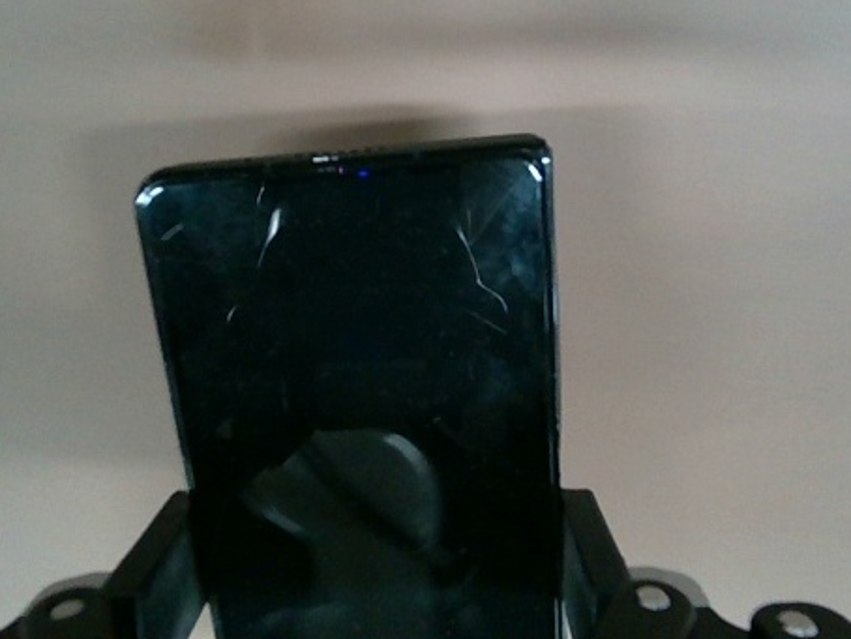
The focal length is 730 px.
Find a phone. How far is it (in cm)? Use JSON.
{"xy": [357, 302], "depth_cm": 12.0}
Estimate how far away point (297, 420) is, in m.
0.125
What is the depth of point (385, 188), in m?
0.115
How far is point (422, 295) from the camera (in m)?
0.119
